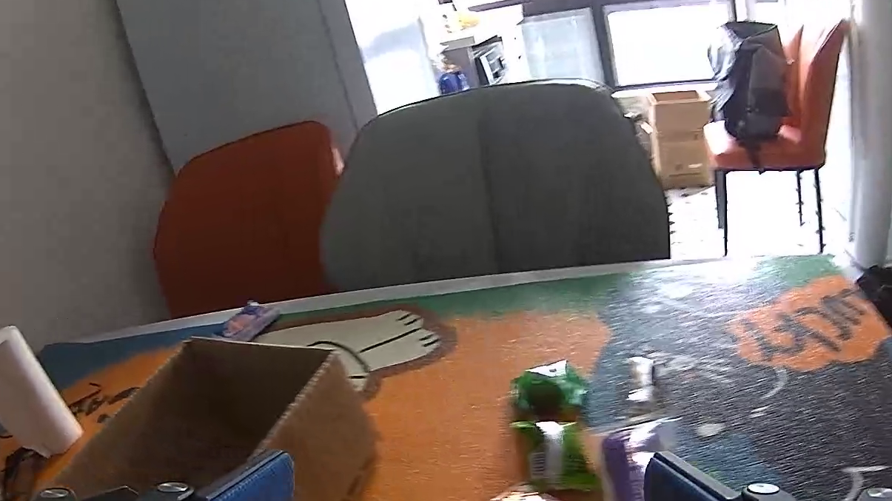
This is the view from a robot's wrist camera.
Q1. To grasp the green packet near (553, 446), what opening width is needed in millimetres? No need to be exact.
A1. It measures about 36 mm.

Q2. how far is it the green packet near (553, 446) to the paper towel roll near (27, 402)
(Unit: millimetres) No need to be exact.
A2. Looks like 527 mm.

